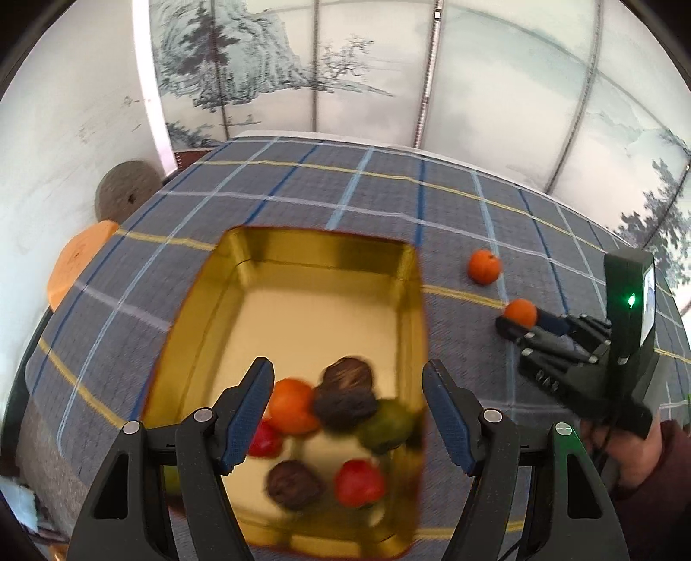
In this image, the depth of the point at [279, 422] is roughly 14.8 cm.
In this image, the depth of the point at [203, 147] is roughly 117.5 cm.
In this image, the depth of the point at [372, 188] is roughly 36.4 cm.
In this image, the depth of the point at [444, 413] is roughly 8.3 cm.
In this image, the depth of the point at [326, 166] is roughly 40.1 cm.
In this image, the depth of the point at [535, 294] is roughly 25.6 cm.
